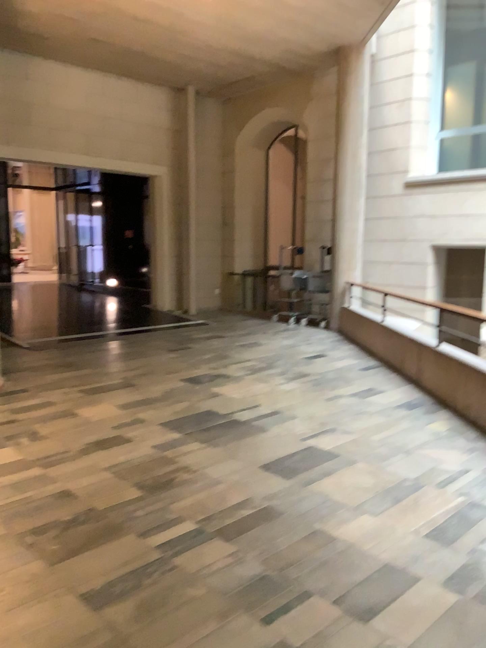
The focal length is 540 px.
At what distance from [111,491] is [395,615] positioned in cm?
182

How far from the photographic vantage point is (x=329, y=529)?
2.92 meters

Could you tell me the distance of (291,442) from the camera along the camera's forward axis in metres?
4.17

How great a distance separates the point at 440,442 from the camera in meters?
4.20

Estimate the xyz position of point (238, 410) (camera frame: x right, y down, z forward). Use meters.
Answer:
(-0.06, 0.80, 4.89)

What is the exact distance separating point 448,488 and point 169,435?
6.81 feet

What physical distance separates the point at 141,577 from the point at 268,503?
96 centimetres

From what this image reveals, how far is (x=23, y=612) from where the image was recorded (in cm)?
225

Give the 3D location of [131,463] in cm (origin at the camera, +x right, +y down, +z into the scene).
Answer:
(-78, 98, 375)

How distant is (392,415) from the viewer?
483cm

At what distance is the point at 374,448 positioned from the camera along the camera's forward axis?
4082 mm

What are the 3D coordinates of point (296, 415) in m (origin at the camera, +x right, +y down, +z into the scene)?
(0.46, 0.82, 4.78)

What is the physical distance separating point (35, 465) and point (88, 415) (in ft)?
3.38

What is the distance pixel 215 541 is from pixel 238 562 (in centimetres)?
22

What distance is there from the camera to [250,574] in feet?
8.23

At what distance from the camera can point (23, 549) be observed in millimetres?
2699

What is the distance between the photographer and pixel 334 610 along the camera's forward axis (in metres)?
2.27
